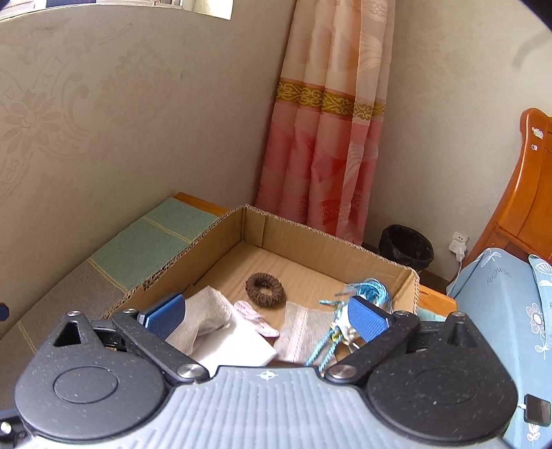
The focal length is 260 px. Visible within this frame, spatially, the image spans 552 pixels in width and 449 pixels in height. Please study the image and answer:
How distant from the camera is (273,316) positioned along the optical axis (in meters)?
0.280

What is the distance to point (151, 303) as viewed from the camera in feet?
0.753

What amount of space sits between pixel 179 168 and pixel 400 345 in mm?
481

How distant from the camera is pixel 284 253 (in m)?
0.357

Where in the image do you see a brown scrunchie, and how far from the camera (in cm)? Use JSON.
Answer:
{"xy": [265, 288], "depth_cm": 30.5}

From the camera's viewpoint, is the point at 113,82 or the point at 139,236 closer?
the point at 113,82

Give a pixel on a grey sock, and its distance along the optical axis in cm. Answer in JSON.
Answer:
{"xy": [207, 318], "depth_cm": 22.8}

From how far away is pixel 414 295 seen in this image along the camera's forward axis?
0.248 m

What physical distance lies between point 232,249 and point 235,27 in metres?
0.451

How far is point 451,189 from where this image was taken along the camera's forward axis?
0.883m

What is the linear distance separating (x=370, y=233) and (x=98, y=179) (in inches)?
44.38

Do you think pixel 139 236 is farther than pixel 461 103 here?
No

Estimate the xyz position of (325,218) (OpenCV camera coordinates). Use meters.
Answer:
(0.181, -0.058, 0.795)

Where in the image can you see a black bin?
(405, 247)

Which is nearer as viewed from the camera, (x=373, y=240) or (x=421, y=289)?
(x=421, y=289)

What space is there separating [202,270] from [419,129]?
99.1 centimetres

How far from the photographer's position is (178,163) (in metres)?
0.459

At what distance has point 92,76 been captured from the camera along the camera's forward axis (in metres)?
0.219

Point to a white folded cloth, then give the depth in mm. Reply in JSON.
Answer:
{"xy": [242, 345], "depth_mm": 230}

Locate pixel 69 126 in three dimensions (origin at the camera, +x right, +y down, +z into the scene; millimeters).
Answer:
(-248, -138, 227)

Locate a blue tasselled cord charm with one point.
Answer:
(371,288)

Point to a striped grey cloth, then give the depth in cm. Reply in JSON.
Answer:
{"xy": [300, 328], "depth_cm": 24.9}

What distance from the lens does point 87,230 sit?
0.317 meters
